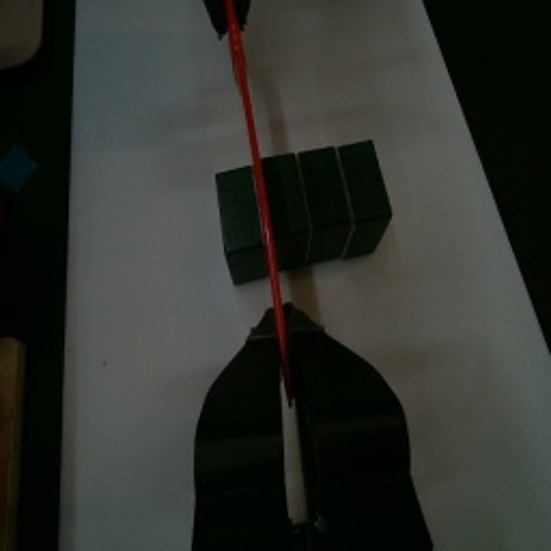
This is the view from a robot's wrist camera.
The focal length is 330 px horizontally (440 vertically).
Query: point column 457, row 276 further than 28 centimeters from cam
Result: no
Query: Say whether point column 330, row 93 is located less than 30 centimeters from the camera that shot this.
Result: yes
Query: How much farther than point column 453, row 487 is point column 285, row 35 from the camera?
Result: Approximately 6.2 centimeters.
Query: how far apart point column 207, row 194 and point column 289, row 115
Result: 6.2 centimeters or so.
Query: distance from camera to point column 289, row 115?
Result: Estimated at 20.2 centimeters.
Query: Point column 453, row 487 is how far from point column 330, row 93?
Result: That's roughly 17.5 centimeters.
